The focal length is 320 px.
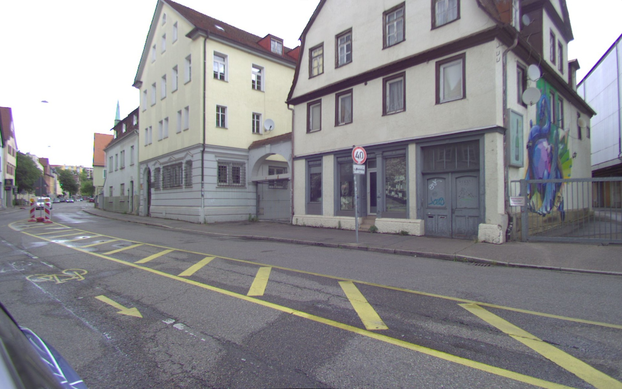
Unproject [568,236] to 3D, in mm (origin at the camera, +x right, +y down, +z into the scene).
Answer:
(9588, 1537, 11815)

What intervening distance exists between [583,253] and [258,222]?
1598 cm

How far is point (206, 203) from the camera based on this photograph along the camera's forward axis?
62.4ft

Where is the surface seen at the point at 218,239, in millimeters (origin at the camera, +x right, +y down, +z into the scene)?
(-3559, 1834, 13181)

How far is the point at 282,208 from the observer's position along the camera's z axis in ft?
74.5

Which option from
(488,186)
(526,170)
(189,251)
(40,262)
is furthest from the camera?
(526,170)

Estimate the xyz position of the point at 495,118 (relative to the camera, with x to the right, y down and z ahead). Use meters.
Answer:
(6.09, -2.34, 10.38)

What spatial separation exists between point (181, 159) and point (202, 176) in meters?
3.11

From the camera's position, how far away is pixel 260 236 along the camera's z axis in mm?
13498

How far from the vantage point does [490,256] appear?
856cm

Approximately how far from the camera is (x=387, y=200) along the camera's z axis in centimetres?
1348

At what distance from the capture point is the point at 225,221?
64.7 feet

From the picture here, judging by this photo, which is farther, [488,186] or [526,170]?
[526,170]

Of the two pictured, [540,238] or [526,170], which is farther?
[526,170]

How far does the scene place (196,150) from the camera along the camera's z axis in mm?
19267

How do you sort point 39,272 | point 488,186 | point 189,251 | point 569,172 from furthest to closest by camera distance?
point 569,172
point 488,186
point 189,251
point 39,272

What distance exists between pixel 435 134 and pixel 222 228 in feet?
37.7

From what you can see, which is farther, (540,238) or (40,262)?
(540,238)

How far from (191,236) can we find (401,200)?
9333 millimetres

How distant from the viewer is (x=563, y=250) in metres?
9.12

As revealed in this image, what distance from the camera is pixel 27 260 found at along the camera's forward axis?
8.29 metres

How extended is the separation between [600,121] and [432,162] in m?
36.2

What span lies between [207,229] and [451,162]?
12308 mm
